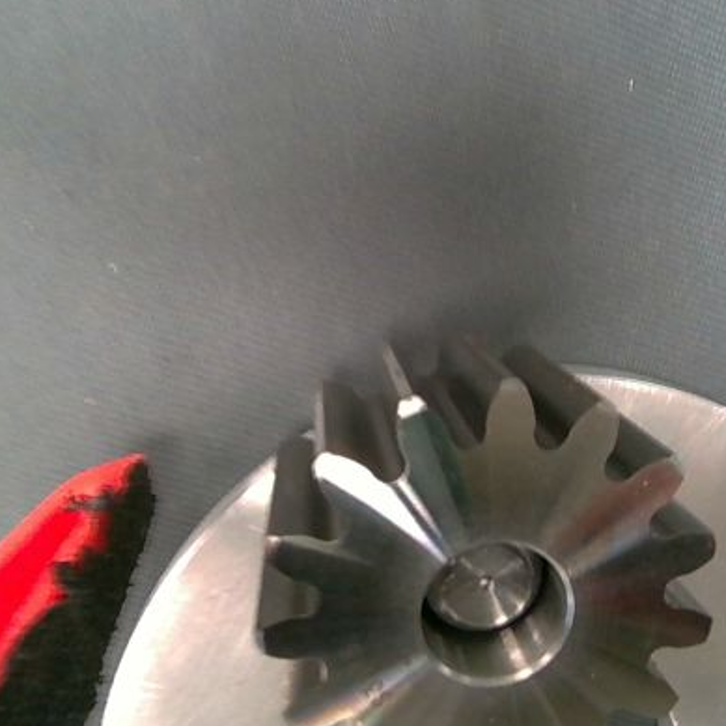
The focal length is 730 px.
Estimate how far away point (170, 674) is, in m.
0.105
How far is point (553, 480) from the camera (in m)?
0.073
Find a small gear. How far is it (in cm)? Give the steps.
Location: (480, 538)
Opposite edges: (265, 552), (712, 552)
Size in the image = 712 − 265 = 447 px
Actual size ≈ 4.7 cm
Distance = focal length × actual size / size in the image = 730 × 4.7 / 447 = 7.7 cm
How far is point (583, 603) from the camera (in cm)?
7.6
